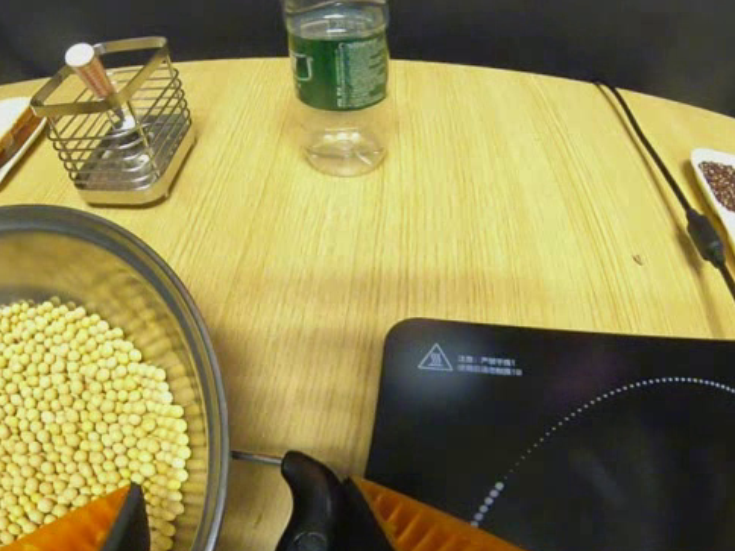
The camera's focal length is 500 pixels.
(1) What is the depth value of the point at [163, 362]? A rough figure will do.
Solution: 19 cm from the camera.
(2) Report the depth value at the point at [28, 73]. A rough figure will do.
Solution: 44 cm, roughly.
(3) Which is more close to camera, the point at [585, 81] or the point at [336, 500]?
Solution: It's the point at [336, 500].
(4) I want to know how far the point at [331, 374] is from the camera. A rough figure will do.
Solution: Estimated at 22 cm.
